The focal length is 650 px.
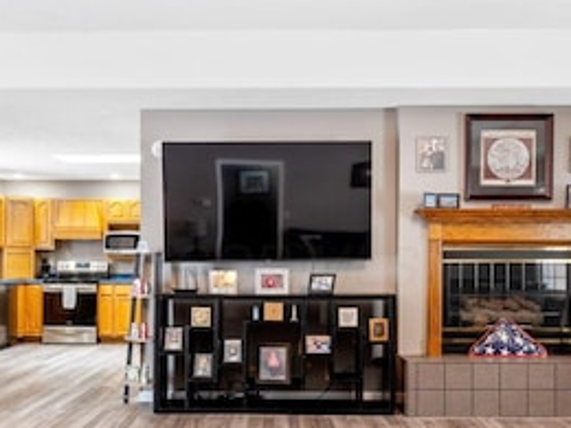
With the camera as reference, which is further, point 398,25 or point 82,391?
point 82,391

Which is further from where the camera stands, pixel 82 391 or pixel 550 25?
pixel 82 391

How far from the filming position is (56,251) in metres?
9.77

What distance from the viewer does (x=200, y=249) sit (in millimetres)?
5039

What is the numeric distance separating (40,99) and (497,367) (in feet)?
12.8

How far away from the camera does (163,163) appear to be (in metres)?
5.09

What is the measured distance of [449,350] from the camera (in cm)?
502

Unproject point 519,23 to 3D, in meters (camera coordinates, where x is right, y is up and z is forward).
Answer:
(1.55, 1.25, 4.45)

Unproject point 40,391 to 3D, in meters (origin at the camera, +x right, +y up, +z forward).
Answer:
(-2.11, -1.54, 5.47)

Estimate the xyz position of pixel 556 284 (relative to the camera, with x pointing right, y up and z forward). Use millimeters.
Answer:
(2108, -558, 5068)

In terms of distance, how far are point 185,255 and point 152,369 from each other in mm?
937

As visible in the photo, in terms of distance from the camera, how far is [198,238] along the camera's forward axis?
5.06m

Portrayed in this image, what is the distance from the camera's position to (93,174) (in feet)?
29.7

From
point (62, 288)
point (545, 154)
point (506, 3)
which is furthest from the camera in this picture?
point (62, 288)

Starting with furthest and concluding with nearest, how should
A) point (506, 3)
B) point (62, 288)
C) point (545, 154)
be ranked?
point (62, 288) > point (545, 154) > point (506, 3)

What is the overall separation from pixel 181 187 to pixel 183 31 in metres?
1.17

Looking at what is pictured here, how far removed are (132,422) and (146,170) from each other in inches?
76.8

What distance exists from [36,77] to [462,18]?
9.55ft

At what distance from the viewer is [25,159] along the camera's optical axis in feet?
25.4

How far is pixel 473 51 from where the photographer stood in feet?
15.0

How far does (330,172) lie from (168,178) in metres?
1.26

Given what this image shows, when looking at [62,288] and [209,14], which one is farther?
[62,288]

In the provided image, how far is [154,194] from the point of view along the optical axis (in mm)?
5166
